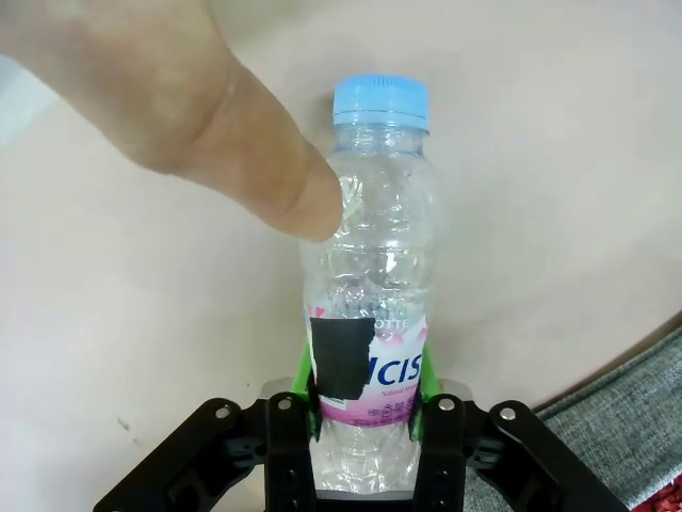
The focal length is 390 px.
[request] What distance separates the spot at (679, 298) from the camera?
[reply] Roughly 16.7 centimeters from the viewpoint.
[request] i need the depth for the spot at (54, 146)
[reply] 14.4 centimeters from the camera.
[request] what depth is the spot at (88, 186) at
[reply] It's 14.9 centimeters away.
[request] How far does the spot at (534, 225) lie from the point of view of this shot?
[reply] 15.7 centimeters from the camera.
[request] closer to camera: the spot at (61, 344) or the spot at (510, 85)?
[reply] Closer: the spot at (510, 85)
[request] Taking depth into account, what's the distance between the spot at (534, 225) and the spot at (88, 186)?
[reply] Estimated: 20.3 centimeters.
